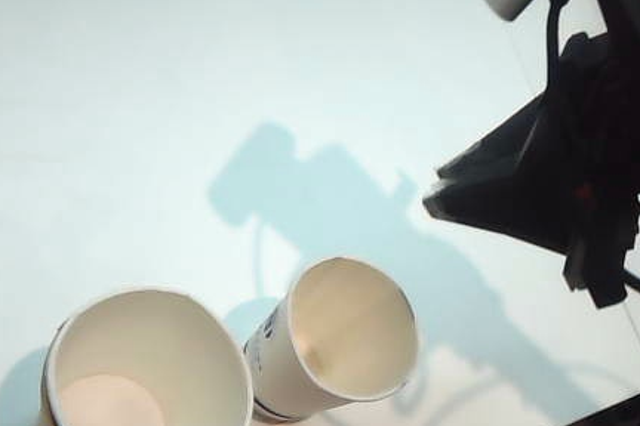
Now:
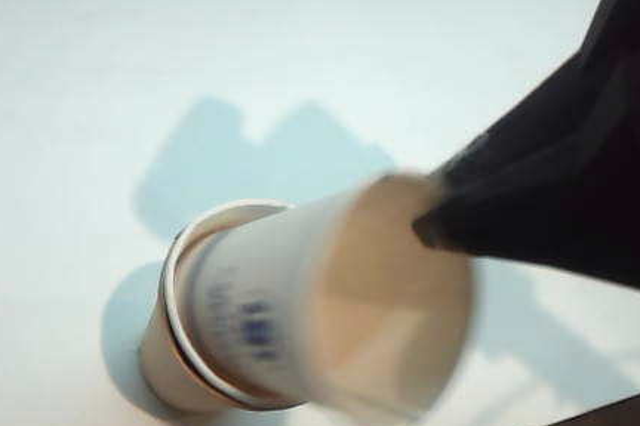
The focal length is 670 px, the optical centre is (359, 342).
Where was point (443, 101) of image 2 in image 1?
[334, 175]
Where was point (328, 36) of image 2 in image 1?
[218, 120]
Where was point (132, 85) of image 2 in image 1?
[21, 175]
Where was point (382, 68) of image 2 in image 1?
[274, 148]
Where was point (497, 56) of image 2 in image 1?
[382, 132]
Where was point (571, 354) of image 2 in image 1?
[470, 406]
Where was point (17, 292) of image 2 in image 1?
out of view
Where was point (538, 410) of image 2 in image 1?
out of view
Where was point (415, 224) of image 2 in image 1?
moved
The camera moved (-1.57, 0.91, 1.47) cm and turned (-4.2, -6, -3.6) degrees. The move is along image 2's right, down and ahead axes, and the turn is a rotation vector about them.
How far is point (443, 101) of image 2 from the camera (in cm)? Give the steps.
In image 1: (334, 175)
Lens distortion: small
Corrected for the turn = (334, 175) rotated by (4.2, 6, 3.6) degrees = (417, 122)
Shift in x = 417 - 443 = -26 px
Pixels from centre = 417 - 359 = 58 px
Depth = (focal length * move right - pixels from centre * move ahead) / shift = (670 * (-1.57) - 58 * 1.47) / (-26) = (-1051.9 - 85.26) / (-26) = -1137.16 / (-26) = 43.7 cm
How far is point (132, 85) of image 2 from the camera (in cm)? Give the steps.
In image 1: (21, 175)
Lens distortion: small
Corrected for the turn = (21, 175) rotated by (4.2, 6, 3.6) degrees = (111, 112)
Shift in y = 112 - 85 = 27 px
Pixels from centre = 112 - 342 = -230 px
Depth = (focal length * move down - pixels from centre * move ahead) / shift = (670 * 0.91 - (-230) * 1.47) / 27 = (609.7 - (-338.1)) / 27 = 947.8 / 27 = 35.1 cm
